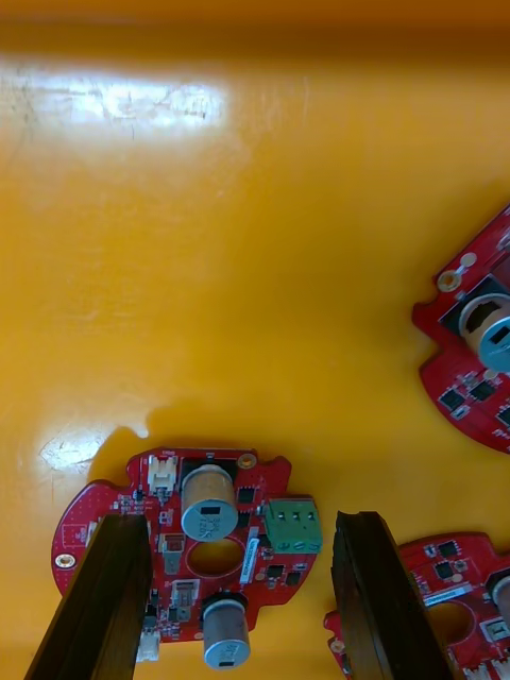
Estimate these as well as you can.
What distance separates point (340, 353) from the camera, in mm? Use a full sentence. In camera coordinates, point (340, 353) has a depth of 124mm.
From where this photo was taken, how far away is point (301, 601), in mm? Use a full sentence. From the viewpoint of this photo, point (301, 601) is 162mm away.
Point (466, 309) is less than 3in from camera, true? no
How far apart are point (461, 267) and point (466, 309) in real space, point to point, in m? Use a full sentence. distance from point (461, 267) to point (466, 309) is roughly 0.012m
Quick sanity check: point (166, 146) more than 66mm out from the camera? yes
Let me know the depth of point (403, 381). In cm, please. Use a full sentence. Relative to the camera, point (403, 381) sits at a depth of 12.7cm.
